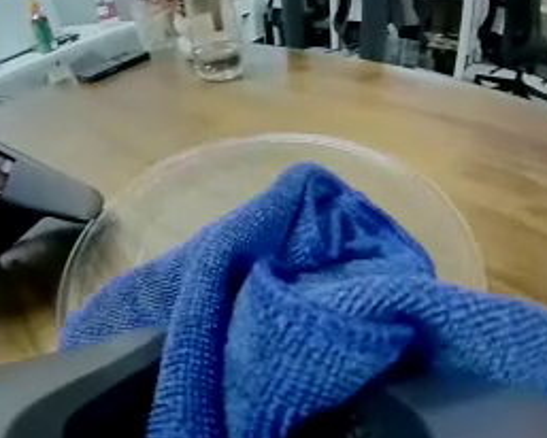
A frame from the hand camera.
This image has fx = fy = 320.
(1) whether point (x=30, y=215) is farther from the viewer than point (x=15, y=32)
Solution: No
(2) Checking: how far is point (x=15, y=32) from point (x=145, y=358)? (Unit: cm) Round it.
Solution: The distance of point (x=15, y=32) from point (x=145, y=358) is about 117 cm.
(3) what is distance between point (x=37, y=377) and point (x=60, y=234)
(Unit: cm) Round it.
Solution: The direct distance between point (x=37, y=377) and point (x=60, y=234) works out to 20 cm.
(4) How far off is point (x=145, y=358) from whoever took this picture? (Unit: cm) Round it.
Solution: The image puts point (x=145, y=358) at a depth of 8 cm.
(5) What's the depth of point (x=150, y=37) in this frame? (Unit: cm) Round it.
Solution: Measured from the camera, point (x=150, y=37) is 55 cm away.
